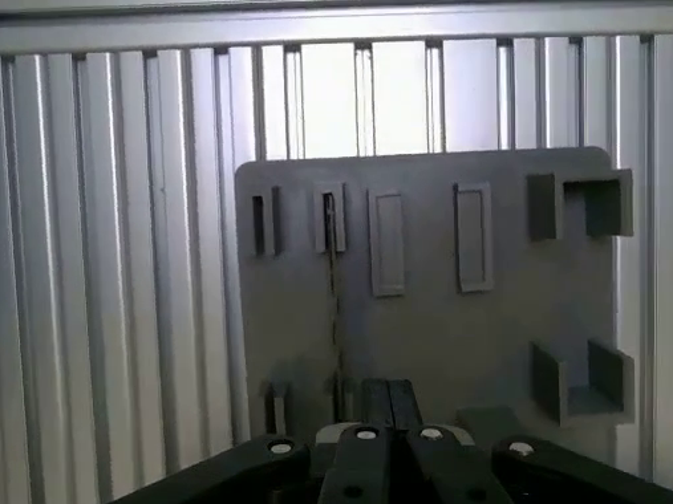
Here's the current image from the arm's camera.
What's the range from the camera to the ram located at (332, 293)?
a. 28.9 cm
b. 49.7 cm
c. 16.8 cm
a.
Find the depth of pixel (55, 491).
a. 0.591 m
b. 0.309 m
b.
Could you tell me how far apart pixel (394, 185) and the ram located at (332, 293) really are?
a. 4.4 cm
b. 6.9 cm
b.
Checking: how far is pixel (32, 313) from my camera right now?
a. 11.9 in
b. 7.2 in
a.
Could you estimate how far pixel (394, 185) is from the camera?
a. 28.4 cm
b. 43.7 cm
a.
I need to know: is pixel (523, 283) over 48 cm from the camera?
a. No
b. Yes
a.
